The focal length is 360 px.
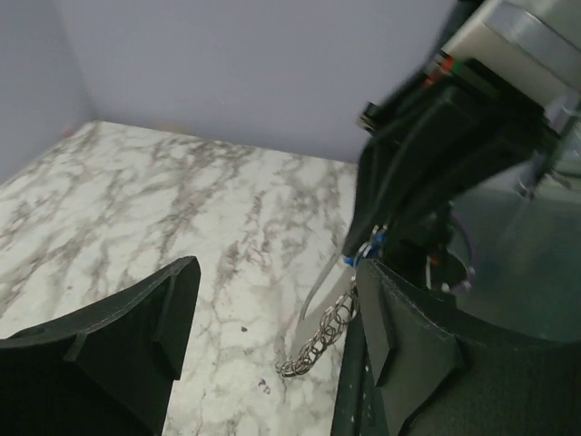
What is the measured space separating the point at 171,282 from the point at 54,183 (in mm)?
745

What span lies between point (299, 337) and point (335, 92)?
1.634ft

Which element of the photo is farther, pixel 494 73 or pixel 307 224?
pixel 307 224

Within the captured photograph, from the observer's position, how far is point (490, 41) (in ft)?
0.500

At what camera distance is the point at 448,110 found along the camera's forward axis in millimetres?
168

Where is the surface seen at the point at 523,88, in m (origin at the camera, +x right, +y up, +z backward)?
(0.110, 0.064, -0.168)

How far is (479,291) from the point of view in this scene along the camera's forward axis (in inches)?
22.06

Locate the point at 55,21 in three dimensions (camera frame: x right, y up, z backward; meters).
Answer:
(-0.511, 0.432, -0.756)

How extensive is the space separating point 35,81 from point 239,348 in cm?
71.2

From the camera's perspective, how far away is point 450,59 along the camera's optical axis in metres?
0.171

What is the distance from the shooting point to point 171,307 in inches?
4.60

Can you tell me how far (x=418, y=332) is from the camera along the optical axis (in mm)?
82

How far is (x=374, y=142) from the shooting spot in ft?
0.788

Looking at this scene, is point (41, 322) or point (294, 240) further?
point (294, 240)

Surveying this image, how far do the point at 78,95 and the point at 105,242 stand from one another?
0.470m

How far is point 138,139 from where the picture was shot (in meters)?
0.837

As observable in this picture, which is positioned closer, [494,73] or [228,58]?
[494,73]
